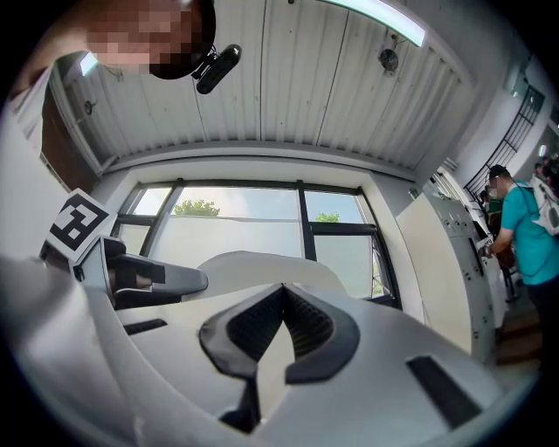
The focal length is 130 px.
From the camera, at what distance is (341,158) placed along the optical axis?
4.834 ft

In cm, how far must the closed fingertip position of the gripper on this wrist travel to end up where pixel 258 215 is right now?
136.2

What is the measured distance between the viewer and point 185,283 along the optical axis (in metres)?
0.111

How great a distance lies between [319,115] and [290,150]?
52.4cm

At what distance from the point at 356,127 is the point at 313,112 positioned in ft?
1.902

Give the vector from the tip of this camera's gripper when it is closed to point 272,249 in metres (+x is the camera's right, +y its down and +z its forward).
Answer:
(-0.082, 0.216, 1.127)

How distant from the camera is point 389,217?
1.191m

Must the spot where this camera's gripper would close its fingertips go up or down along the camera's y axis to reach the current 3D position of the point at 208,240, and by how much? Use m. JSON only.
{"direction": "down", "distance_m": 0.144}

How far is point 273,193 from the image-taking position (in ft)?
5.391

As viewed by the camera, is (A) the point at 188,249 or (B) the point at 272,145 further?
(B) the point at 272,145

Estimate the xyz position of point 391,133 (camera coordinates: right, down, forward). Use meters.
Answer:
(1.441, -1.160, 1.238)

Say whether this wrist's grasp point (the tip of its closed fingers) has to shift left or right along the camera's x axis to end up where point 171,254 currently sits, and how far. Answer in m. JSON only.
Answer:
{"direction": "left", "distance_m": 1.126}

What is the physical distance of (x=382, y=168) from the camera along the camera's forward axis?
1.525 m

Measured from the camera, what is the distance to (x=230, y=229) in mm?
1314

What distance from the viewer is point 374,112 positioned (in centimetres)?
107.7

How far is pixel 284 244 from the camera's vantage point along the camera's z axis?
1273 millimetres

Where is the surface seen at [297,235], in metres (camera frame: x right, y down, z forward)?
(0.155, 0.146, 1.337)

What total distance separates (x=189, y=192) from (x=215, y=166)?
526 millimetres

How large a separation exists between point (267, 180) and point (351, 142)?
121.8 centimetres

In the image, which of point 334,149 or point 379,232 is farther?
point 334,149

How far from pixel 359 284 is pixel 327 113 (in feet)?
6.068

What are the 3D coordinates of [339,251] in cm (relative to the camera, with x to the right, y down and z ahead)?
(59.3, 31.2, 129.0)

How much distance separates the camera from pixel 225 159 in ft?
4.705

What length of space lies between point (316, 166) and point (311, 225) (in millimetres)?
727

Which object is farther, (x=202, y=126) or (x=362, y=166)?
(x=362, y=166)
